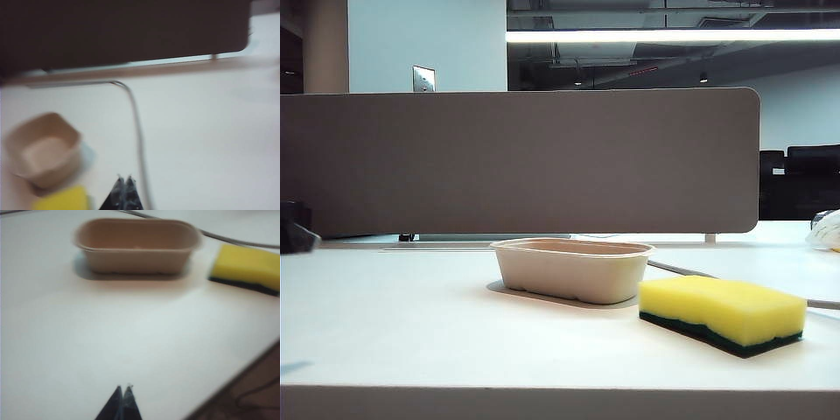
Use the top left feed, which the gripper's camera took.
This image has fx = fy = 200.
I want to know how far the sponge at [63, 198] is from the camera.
about 260 mm
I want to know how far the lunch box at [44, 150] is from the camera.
about 412 mm
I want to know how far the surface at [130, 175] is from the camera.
about 301 mm
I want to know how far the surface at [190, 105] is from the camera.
about 418 mm
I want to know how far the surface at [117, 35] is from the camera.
about 626 mm
